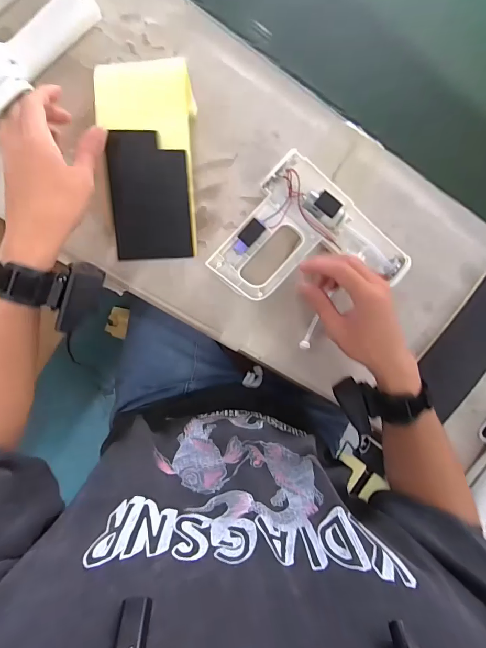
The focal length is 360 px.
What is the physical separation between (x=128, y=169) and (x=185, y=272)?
0.131 meters

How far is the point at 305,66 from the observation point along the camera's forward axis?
1.861 feet

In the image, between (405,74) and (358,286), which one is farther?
(405,74)

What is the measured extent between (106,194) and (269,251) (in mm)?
205

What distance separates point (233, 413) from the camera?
20.19 inches

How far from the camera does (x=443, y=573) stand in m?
0.300

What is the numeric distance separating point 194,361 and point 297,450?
0.244 m

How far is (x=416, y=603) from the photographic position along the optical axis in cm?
23.8

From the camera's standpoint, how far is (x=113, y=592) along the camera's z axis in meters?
0.215

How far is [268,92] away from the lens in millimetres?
474

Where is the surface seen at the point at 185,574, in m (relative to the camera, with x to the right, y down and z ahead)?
(-0.038, 0.165, 0.239)

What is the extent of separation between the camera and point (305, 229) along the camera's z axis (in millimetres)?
471

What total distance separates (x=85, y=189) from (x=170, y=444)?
11.69 inches

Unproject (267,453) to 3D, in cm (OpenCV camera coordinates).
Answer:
(3.0, 15.4, 43.3)

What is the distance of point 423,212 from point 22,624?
58.4cm

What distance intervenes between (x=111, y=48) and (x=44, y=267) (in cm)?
29.8

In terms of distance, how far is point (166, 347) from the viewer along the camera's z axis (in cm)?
61.4

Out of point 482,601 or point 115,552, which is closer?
point 115,552

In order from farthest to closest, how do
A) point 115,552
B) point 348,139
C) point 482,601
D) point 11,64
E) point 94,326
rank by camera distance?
point 94,326
point 348,139
point 11,64
point 482,601
point 115,552

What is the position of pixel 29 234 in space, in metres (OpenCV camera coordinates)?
(-0.187, -0.078, 0.318)

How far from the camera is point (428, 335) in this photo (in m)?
0.527

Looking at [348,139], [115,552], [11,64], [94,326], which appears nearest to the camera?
[115,552]

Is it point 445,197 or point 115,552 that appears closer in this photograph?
point 115,552
